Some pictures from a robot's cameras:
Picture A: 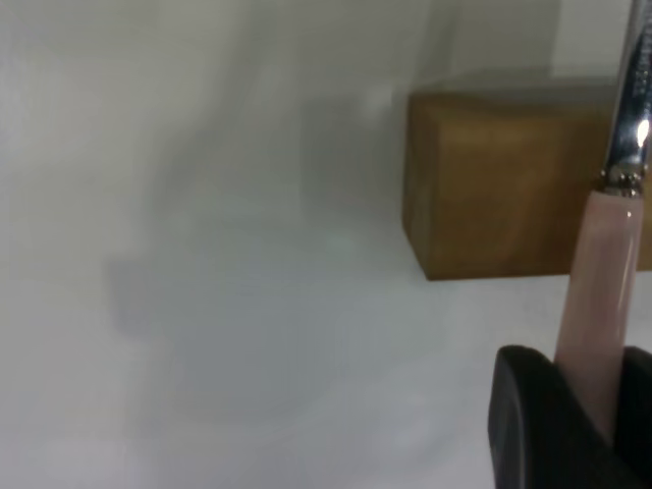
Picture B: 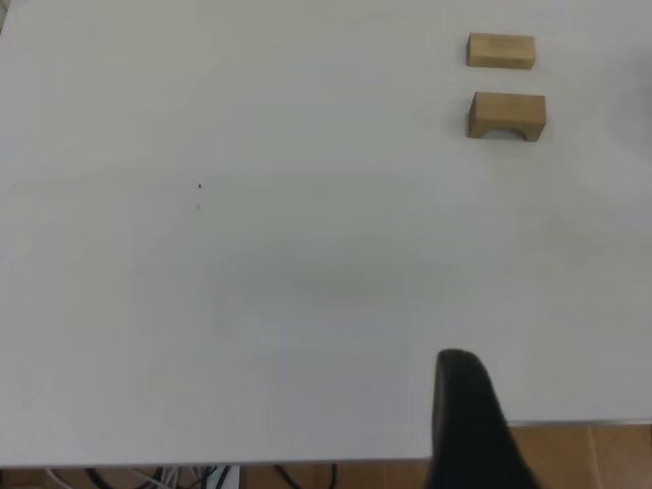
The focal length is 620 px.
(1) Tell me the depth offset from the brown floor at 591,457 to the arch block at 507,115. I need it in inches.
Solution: -27.3 inches
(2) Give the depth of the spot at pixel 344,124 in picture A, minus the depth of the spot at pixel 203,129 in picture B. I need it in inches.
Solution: -16.7 inches
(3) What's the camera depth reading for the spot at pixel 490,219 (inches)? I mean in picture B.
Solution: 20.4 inches
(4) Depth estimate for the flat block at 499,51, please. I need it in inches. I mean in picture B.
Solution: 22.6 inches
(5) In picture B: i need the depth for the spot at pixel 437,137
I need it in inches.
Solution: 21.8 inches
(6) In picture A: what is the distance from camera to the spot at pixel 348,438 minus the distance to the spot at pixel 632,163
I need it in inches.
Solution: 2.6 inches
